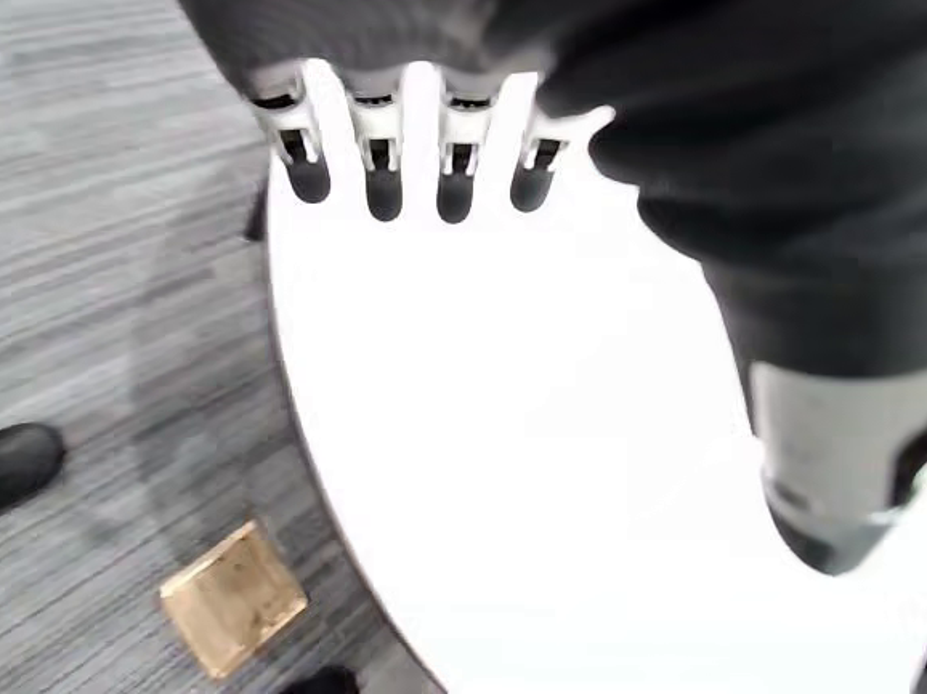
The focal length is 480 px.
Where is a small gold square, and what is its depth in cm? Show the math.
Location: (234, 597)
Edges: (202, 555), (266, 642)
Apparent size = sqrt((266 - 202)**2 + (642 - 555)**2) = 108 px
Real size ~ 11.3 cm
Distance from the camera = focal length * real size / apparent size = 480 * 11.3 / 108 = 50.2 cm
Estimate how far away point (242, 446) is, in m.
0.567
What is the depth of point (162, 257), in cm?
57.6
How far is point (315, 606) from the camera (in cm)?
55.2
